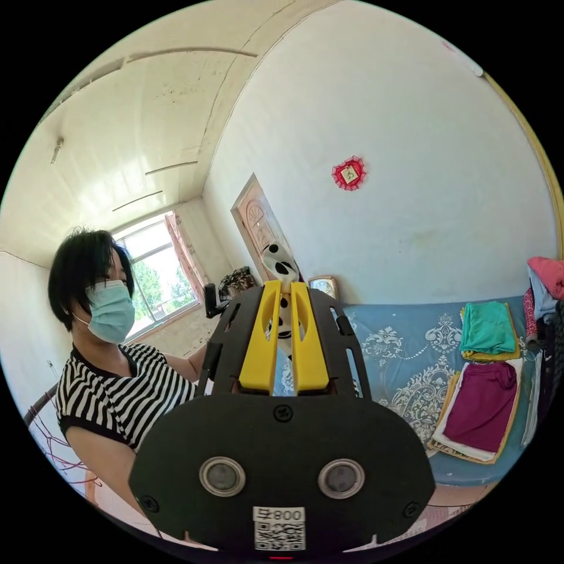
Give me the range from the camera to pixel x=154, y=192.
2.3 meters

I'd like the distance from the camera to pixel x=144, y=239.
3.0 meters

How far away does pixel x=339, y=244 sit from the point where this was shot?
1.5 meters

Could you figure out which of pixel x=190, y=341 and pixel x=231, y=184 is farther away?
Pixel x=190, y=341

